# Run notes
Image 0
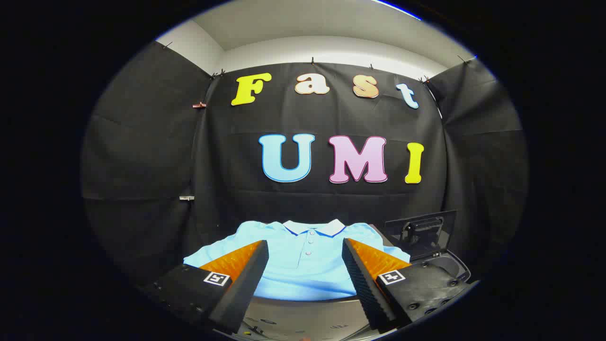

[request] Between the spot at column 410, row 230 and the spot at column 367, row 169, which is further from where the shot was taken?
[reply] the spot at column 367, row 169
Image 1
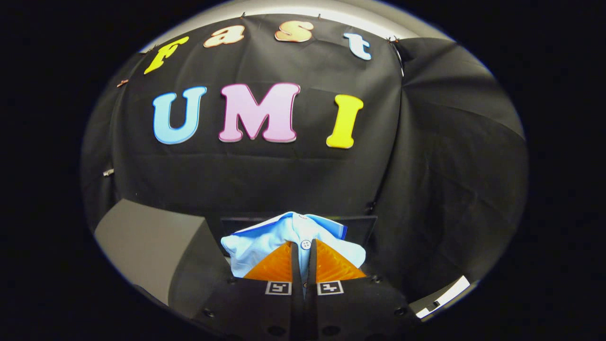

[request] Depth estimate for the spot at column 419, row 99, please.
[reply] 572 millimeters
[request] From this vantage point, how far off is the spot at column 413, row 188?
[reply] 685 millimeters
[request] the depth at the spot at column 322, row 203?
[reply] 860 millimeters
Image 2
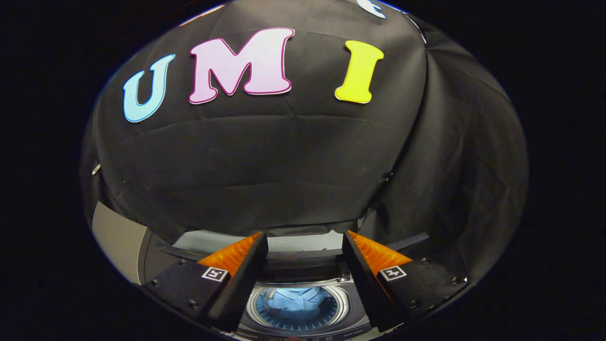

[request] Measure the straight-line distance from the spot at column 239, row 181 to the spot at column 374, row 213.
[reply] 826 millimeters
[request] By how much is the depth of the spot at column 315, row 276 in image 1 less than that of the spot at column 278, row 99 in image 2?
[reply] 361 millimeters
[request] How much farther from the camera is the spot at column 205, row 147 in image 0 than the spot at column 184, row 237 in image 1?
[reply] 603 millimeters
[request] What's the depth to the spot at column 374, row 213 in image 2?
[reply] 919 millimeters
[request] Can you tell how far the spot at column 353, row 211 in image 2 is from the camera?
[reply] 949 millimeters
